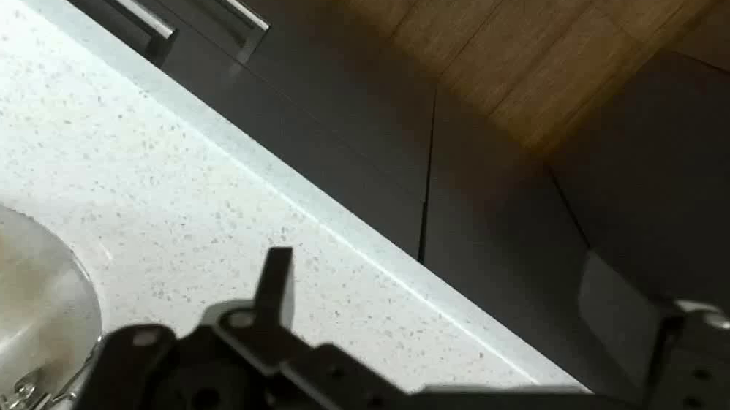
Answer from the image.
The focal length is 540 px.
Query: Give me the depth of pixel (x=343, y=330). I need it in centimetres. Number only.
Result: 34.6
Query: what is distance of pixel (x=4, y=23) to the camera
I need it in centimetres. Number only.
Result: 29.3
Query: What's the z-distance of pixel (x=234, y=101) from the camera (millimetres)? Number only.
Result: 412
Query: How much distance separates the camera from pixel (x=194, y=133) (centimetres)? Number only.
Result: 30.5
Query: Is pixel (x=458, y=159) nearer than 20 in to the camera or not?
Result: no
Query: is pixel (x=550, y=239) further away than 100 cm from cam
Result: no
